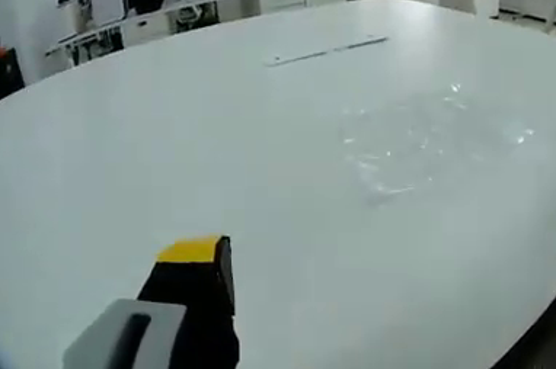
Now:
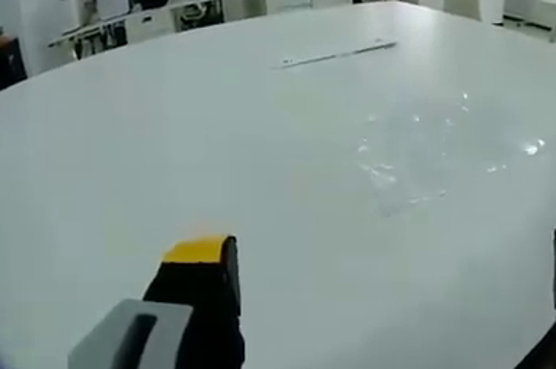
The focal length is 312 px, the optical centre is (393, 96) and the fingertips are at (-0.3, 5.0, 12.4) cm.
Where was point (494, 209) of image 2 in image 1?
[486, 201]
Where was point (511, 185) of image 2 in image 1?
[503, 176]
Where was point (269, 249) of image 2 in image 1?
[264, 249]
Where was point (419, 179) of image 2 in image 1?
[413, 172]
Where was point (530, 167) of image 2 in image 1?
[523, 158]
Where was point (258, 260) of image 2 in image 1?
[250, 260]
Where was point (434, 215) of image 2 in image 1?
[427, 209]
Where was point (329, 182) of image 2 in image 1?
[321, 177]
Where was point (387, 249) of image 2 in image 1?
[379, 242]
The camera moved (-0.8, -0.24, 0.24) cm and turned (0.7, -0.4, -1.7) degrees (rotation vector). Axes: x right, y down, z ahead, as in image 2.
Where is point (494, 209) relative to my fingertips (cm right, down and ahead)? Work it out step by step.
In image 1: (486, 201)
Lens distortion: too large to triangulate
Depth by eye ≈ 25.9 cm
Right of the camera ≈ 9.2 cm
Down from the camera ≈ 10.3 cm
Offset = (right, down, depth) - fingertips = (9.2, 10.3, 25.9) - (-0.3, 5.0, 12.4) = (9.5, 5.3, 13.5) cm
Is that point where the fingertips would close? no
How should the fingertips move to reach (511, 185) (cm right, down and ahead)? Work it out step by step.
In image 1: (503, 176)
Lens distortion: too large to triangulate
Depth by eye ≈ 28.9 cm
Right of the camera ≈ 11.9 cm
Down from the camera ≈ 8.9 cm
Offset = (right, down, depth) - fingertips = (11.9, 8.9, 28.9) - (-0.3, 5.0, 12.4) = (12.2, 3.9, 16.5) cm
Is that point where the fingertips would close? no
